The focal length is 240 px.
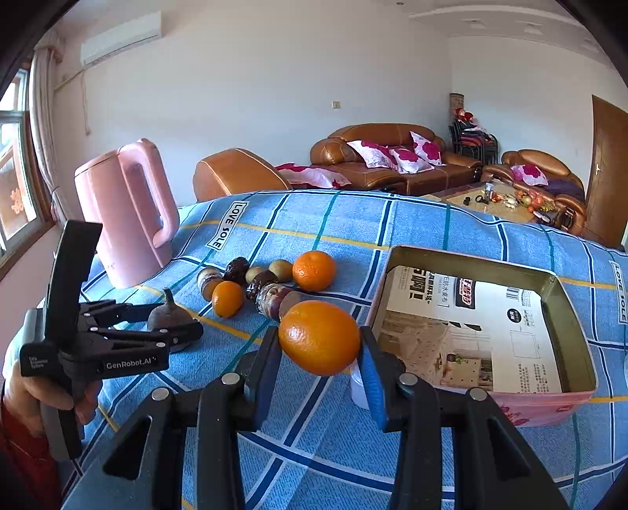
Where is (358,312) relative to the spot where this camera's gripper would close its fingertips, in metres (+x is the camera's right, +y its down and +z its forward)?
(0.039, 0.005, 0.102)

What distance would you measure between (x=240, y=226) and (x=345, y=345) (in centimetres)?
30.1

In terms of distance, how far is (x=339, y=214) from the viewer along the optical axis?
316 millimetres

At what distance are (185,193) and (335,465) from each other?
7.695ft

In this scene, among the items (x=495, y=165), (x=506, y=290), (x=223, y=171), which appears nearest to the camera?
(x=506, y=290)

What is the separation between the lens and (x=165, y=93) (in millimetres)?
1357

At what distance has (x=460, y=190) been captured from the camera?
4.867ft

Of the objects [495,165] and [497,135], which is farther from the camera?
[497,135]

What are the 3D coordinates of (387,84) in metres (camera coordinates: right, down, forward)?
(0.912, -2.411, 2.339)

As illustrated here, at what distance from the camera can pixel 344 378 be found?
0.18 meters

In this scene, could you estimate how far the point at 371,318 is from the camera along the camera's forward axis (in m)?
0.17

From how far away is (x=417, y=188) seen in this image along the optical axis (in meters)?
1.98

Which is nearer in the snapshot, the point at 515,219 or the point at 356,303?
the point at 356,303

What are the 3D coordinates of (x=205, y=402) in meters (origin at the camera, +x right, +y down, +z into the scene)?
(-0.034, 0.041, 0.061)

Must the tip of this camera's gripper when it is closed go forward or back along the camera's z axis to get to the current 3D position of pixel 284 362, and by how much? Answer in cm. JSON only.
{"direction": "forward", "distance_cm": 6.1}

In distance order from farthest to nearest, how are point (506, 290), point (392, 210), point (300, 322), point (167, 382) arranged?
point (392, 210) → point (506, 290) → point (167, 382) → point (300, 322)

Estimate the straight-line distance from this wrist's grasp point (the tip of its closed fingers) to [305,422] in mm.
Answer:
73

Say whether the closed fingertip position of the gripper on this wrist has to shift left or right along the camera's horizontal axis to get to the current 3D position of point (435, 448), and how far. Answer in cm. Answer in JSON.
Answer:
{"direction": "right", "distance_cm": 2.8}

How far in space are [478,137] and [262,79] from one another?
2988mm

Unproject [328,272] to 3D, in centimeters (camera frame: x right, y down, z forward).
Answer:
(1.2, 0.2, 25.2)

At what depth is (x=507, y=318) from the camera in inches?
7.43

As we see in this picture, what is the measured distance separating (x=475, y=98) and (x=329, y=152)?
3068 millimetres

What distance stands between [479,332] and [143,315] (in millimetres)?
337

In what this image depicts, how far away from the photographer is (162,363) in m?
0.14

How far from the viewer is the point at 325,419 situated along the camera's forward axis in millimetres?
146

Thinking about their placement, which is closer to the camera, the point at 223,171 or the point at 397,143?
the point at 223,171

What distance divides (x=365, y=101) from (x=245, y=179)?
2275mm
